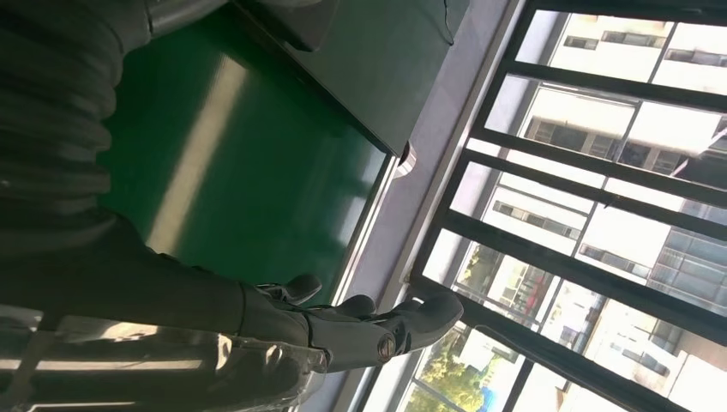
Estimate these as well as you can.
The distance between the camera and the point at x=412, y=239 comes out to 2.0 m.
The estimated depth of the point at x=297, y=23 from the camera is 0.3 m.
Measured point to point, the point at x=525, y=99 and the point at x=412, y=239 are 1.2 m apart.
From the viewpoint of this photo, the point at x=525, y=99 is 2.3 m away.
The distance from the camera to the point at x=579, y=162 is 2.1 m.
Straight-line distance, the point at x=297, y=23 to the point at x=579, y=162: 2.2 m.
